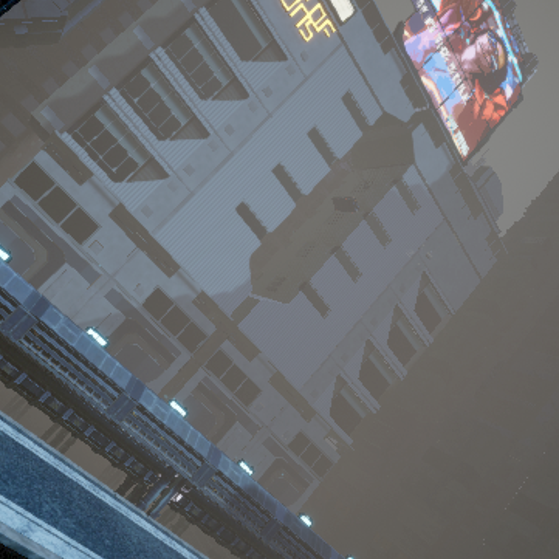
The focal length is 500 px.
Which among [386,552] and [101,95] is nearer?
[101,95]

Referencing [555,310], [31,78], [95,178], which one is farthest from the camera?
[555,310]

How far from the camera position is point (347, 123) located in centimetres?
5838

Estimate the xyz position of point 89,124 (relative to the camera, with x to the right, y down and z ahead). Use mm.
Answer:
(-17408, -13968, 44613)

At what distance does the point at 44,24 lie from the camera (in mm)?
37800

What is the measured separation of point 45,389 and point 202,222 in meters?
31.4

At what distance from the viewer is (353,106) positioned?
58886 mm

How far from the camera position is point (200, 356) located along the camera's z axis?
54.0 meters

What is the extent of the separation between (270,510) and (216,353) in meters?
27.1

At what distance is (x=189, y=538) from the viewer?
58426 mm

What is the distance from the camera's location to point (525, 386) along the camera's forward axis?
65023 millimetres

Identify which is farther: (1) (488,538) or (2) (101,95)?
(1) (488,538)

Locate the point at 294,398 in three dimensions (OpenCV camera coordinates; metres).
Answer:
(1.69, 14.48, 59.30)

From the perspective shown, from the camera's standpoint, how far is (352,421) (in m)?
64.9

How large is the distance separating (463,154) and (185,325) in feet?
142

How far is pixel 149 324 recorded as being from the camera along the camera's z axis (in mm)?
48911

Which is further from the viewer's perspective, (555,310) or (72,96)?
(555,310)

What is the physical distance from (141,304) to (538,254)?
201 feet

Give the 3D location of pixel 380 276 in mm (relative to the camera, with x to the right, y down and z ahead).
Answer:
(12363, -228, 63537)

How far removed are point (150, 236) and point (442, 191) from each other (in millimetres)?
39215

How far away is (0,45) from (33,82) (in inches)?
615

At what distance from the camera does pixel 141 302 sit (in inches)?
1896

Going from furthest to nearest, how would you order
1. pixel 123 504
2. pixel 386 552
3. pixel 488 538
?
pixel 386 552 > pixel 488 538 > pixel 123 504
